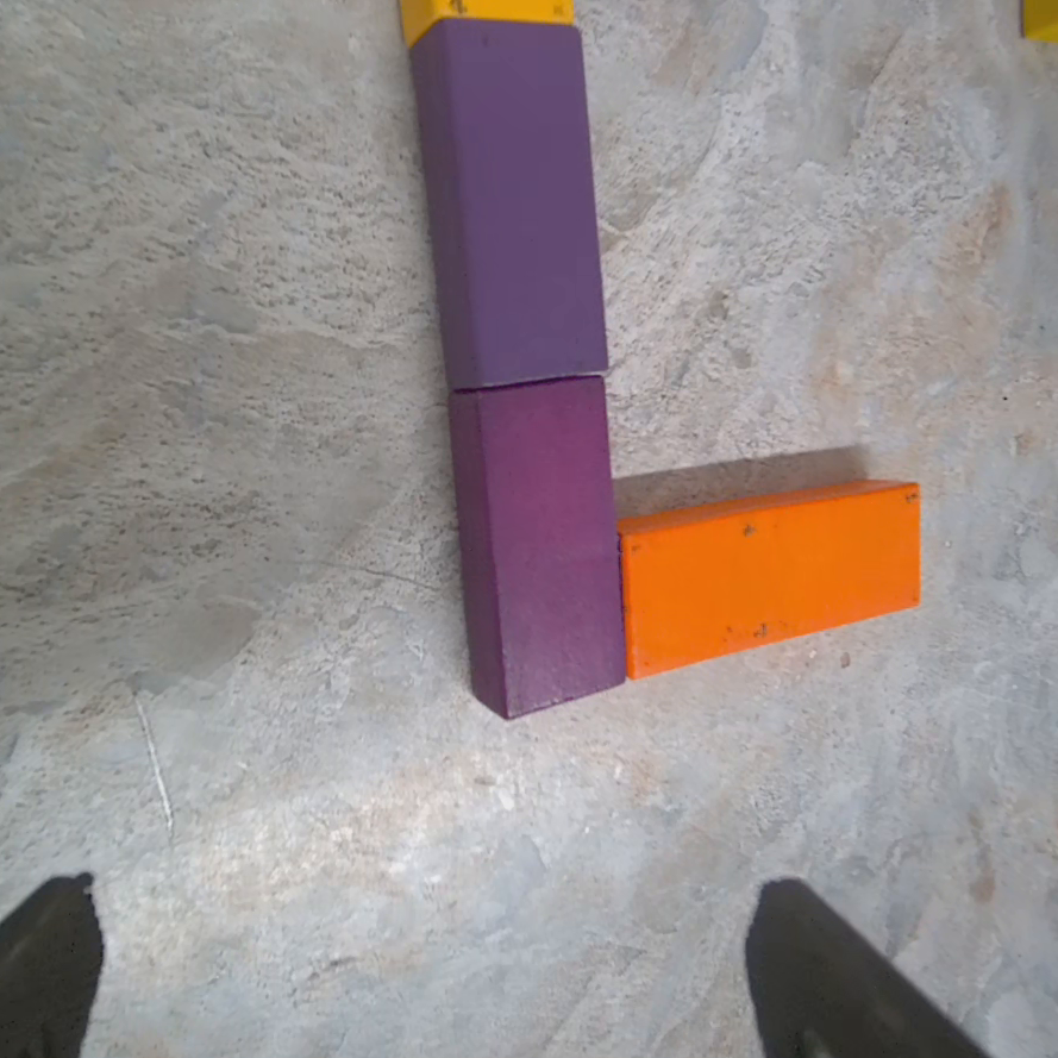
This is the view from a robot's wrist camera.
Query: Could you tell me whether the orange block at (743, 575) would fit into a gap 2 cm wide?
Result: No.
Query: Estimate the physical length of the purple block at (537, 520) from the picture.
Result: About 5.6 cm, I think.
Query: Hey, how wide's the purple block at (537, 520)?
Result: Approximately 3.0 cm.
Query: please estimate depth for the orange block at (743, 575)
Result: 16.8 cm or so.
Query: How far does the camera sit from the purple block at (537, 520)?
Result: I'd estimate 14.8 cm.
